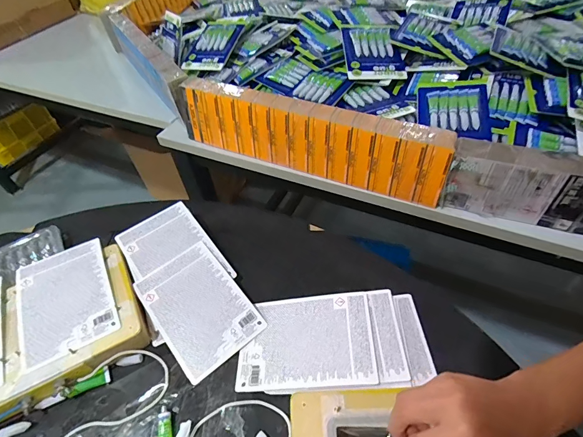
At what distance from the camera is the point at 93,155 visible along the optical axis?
7.173ft

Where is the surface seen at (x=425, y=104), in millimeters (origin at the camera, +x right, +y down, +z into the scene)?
(240, -204, 627)

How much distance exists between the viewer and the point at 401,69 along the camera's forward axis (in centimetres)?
68.5

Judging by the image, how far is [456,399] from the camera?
29.3cm

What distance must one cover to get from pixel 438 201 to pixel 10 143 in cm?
235.4

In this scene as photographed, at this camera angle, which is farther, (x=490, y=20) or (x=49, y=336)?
(x=490, y=20)

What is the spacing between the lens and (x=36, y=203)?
1841mm

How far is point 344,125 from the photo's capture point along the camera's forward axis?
0.559 metres

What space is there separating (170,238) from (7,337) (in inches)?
9.08

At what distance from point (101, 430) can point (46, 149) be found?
7.388ft

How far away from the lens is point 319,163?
24.82 inches

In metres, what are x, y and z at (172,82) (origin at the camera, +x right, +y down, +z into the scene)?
(-0.237, -0.272, 0.697)

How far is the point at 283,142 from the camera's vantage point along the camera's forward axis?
646 mm

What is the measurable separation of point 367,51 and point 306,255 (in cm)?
44.3

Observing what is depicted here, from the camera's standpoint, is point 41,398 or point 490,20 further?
point 490,20

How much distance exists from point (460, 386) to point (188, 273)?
36.0 cm

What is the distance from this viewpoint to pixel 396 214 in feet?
2.065

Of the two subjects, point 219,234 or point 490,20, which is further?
point 490,20

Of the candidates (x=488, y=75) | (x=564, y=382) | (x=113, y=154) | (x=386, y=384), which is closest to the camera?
(x=564, y=382)

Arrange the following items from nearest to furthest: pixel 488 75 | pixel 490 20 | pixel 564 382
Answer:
pixel 564 382 < pixel 488 75 < pixel 490 20

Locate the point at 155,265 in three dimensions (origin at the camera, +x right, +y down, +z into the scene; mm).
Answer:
(-202, 69, 517)

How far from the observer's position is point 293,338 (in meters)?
0.443

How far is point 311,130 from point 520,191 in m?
0.331
